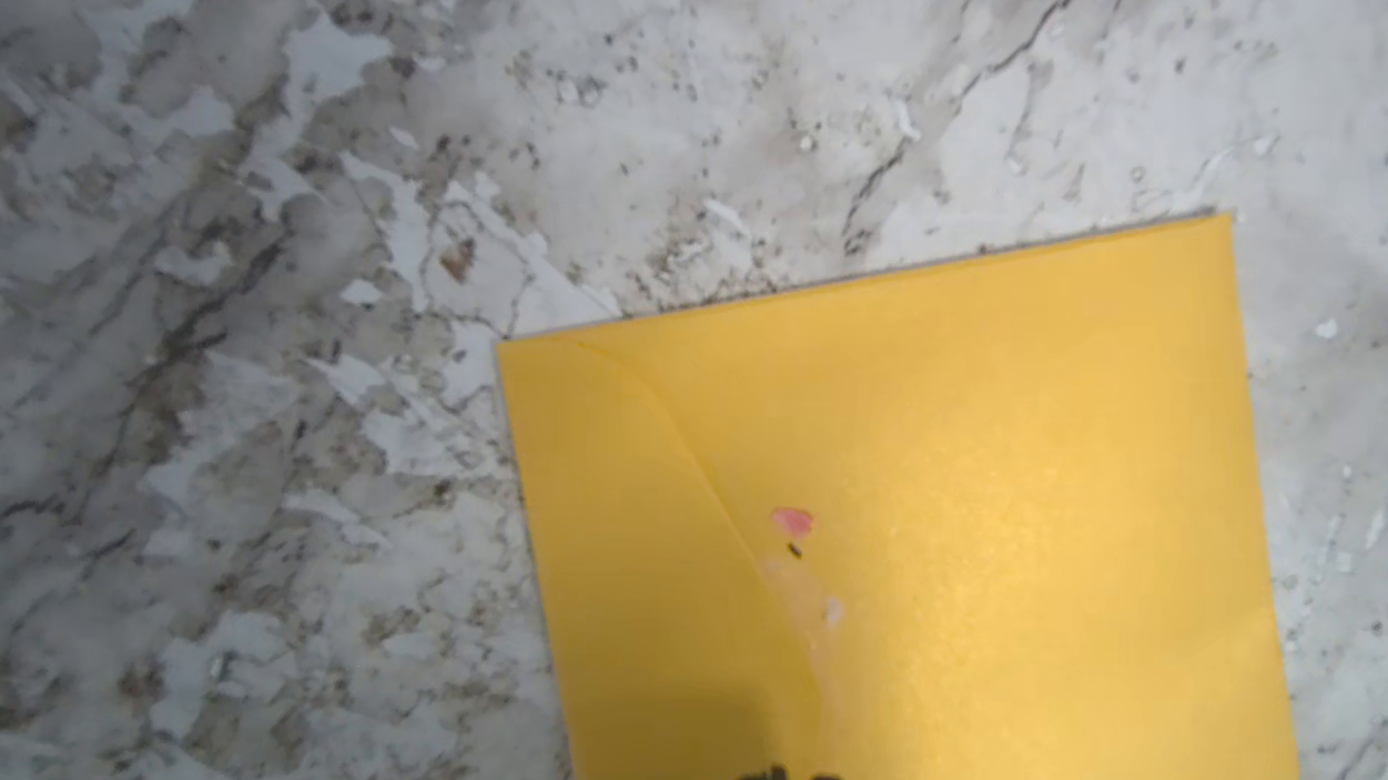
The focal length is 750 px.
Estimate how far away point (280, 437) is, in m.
0.10
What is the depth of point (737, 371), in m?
0.11
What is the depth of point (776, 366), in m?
0.11
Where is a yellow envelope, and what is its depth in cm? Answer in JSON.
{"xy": [1024, 539], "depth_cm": 11.3}
